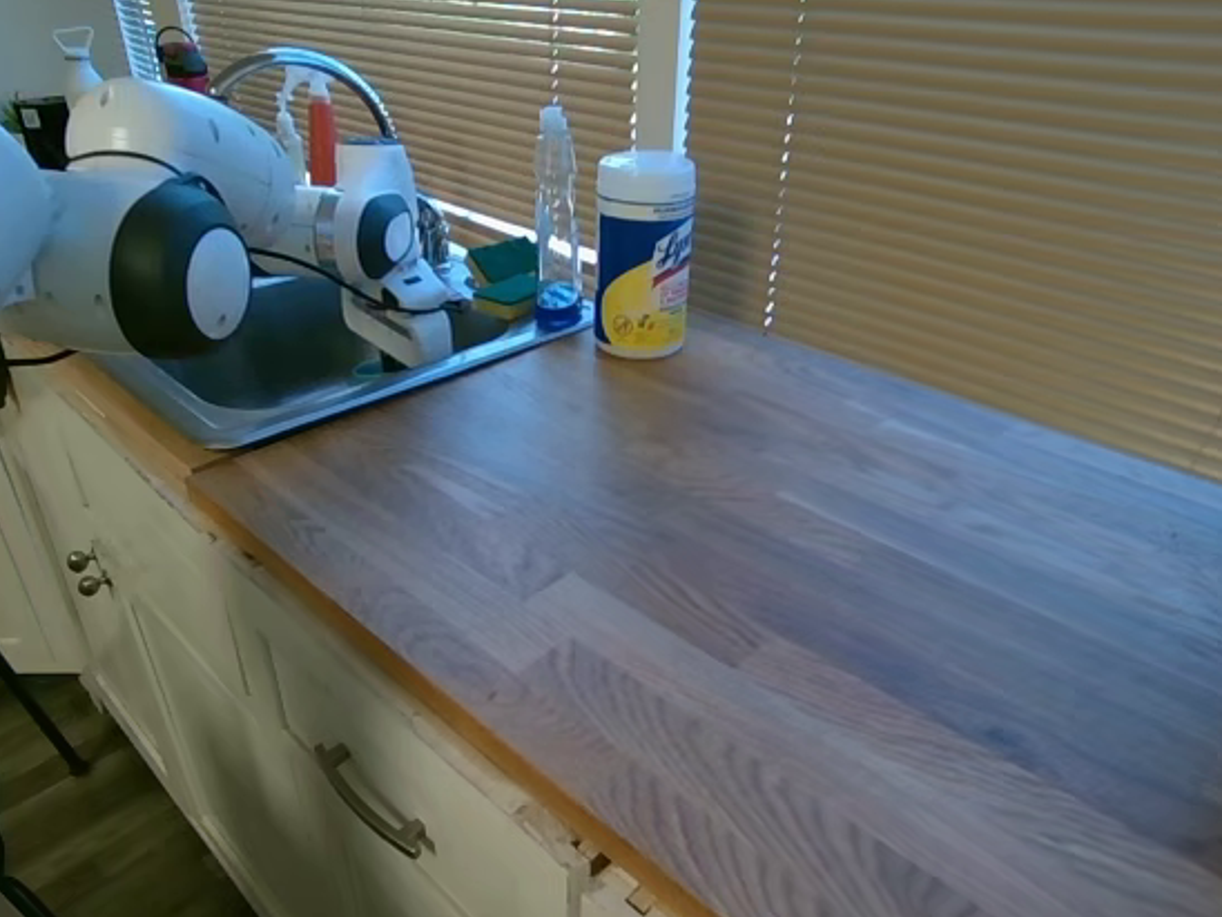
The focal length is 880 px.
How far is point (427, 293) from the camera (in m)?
0.988
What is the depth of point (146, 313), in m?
0.507
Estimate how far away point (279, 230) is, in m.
0.703
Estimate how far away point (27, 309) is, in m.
0.518
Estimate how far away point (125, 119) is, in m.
0.559
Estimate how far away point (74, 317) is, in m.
0.516
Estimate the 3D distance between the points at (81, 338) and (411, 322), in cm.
47.8
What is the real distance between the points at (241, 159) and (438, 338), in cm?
39.0
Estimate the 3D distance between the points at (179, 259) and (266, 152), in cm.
19.5
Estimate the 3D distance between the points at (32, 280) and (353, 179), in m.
0.446
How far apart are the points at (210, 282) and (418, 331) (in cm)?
46.9
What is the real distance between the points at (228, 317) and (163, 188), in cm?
8.1
